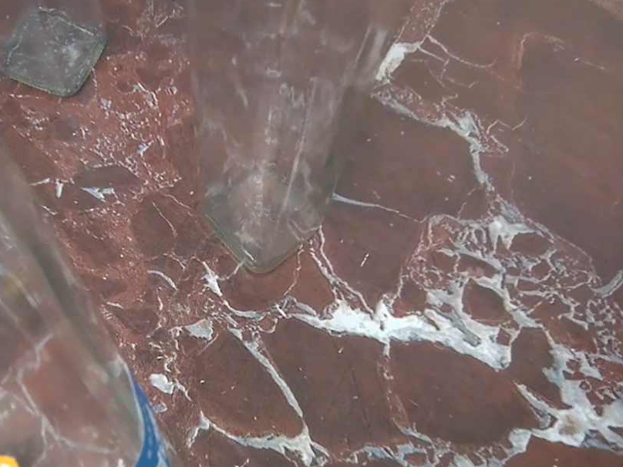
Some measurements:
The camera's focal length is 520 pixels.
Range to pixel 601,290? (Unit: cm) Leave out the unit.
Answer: 30.7
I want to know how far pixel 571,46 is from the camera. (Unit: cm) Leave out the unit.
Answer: 38.3
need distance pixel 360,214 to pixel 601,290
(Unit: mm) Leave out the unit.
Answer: 135
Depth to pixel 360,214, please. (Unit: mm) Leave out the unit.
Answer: 301
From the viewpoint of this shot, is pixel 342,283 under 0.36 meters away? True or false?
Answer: True.
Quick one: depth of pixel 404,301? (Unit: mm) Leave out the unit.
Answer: 283
